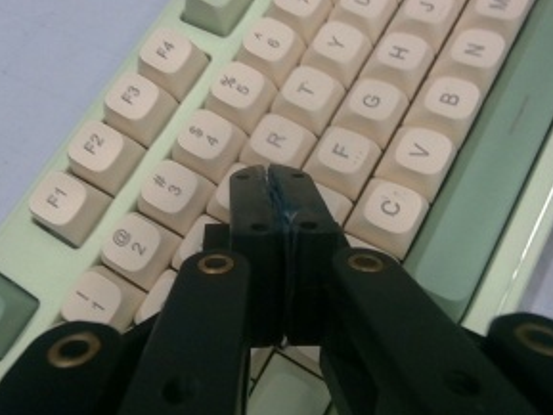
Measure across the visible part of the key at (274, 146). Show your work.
Real span ≈ 1.6 cm
Edge pixels: (254, 134), (300, 162)
Span in pixels = √((300 − 254)² + (162 − 134)²) = 54 px
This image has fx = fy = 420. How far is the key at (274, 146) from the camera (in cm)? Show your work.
Depth = focal length × real span / span in pixels = 420 × 1.6 / 54 = 12.4 cm
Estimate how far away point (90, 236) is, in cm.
12.4
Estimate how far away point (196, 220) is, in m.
0.121
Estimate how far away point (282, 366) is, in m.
0.103
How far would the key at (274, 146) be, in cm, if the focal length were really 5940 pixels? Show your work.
Depth = focal length × real span / span in pixels = 5940 × 1.6 / 54 = 176.0 cm
